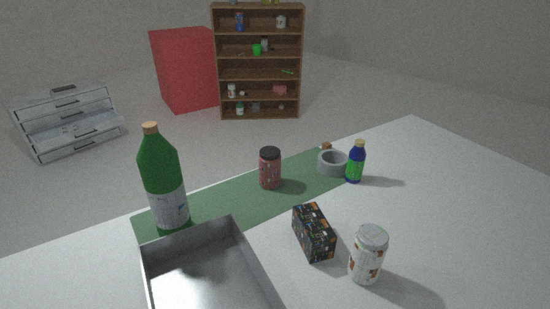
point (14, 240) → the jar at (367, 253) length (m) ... 1.87
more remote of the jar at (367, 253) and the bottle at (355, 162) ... bottle
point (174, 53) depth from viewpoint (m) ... 2.53
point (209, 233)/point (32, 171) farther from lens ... point (32, 171)
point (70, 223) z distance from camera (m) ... 1.68
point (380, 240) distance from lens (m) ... 0.60
